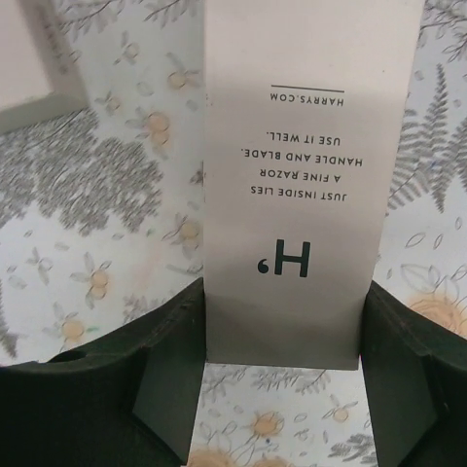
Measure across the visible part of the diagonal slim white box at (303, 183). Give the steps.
Physical size ≈ 5.3 cm
Edges: (204, 183), (388, 184)
Size in the image = sqrt((388 - 204)^2 + (184 - 183)^2) = 184 px
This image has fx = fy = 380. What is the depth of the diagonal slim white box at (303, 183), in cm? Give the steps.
Distance = focal length * physical size / size in the image = 380 * 5.3 / 184 = 10.9 cm
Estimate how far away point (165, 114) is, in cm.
20.2
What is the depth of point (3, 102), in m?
0.167
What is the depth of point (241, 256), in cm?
11.8
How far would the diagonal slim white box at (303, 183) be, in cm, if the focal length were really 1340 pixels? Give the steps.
Distance = focal length * physical size / size in the image = 1340 * 5.3 / 184 = 38.6 cm
